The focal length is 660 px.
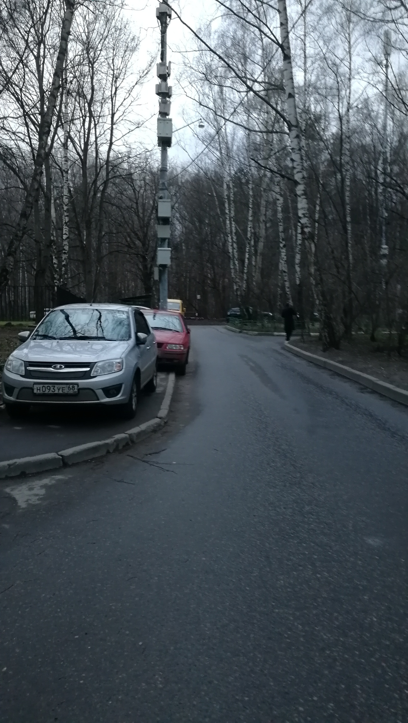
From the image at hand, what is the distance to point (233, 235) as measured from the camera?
43156 millimetres

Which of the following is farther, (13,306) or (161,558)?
(13,306)

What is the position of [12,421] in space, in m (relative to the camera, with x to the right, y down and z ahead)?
(-2.54, 0.79, 8.77)

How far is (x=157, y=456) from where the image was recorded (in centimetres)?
750

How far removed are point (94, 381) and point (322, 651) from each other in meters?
5.73

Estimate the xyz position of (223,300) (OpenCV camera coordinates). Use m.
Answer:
(1.92, -5.95, 64.25)

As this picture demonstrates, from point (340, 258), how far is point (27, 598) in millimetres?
20035

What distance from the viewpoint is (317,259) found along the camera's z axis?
20.4 meters

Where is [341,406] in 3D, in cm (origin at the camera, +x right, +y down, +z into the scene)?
(237, 77, 1143)

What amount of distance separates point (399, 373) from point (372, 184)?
18.5 m

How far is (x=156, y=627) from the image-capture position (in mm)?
3518

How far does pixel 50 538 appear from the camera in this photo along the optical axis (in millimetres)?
4824

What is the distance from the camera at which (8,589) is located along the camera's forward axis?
156 inches

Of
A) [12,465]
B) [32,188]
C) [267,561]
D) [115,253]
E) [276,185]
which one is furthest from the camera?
[115,253]

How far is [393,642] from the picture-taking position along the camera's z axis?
135 inches

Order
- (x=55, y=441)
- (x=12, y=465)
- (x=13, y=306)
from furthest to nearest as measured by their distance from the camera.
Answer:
(x=13, y=306) → (x=55, y=441) → (x=12, y=465)

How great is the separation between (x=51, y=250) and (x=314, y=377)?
1455 centimetres

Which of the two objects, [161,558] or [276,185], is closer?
[161,558]

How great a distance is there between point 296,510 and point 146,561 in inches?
64.3

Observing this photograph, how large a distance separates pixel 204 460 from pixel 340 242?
1929cm

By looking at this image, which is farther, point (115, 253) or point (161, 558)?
point (115, 253)

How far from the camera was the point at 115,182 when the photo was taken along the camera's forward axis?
35.7 metres

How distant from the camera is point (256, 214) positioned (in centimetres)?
4619
